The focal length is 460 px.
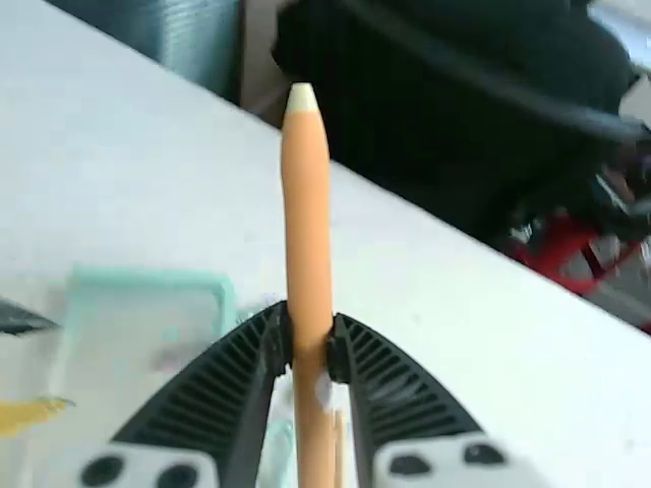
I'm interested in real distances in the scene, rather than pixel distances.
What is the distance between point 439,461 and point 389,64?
24.16 inches

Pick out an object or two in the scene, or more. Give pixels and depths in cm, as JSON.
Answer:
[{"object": "pouch", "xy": [154, 280], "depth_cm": 39.7}, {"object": "orange pen", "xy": [304, 203], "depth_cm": 12.1}]

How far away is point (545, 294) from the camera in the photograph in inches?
20.12

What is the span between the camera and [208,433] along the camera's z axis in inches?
3.25

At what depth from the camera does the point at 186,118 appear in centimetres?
54.6

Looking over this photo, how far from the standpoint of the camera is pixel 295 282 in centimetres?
13.0

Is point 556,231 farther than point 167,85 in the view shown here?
Yes

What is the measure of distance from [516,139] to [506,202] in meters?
0.15

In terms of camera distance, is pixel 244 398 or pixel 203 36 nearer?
pixel 244 398

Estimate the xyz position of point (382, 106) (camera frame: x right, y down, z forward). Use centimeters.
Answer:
(7.0, -20.4, 67.7)

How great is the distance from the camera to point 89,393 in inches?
12.81

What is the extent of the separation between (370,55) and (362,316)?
0.39 m

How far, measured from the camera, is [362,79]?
26.55 inches

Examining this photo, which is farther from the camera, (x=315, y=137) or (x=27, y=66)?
(x=27, y=66)

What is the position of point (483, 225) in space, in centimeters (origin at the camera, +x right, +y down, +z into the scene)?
(24.7, -3.2, 76.4)

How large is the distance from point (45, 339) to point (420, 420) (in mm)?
347

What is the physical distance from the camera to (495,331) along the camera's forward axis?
1.503ft

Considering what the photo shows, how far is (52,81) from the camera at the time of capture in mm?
529
